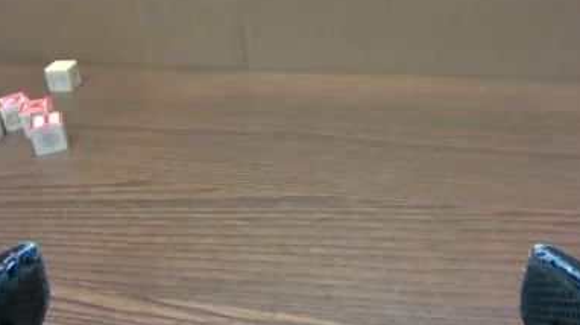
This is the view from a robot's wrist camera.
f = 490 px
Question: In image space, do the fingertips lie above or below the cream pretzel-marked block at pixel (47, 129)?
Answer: Below.

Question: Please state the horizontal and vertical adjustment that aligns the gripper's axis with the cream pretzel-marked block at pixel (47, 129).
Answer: 0.230 metres to the left / 0.163 metres down.

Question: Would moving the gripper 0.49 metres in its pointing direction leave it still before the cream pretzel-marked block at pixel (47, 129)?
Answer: Nope.

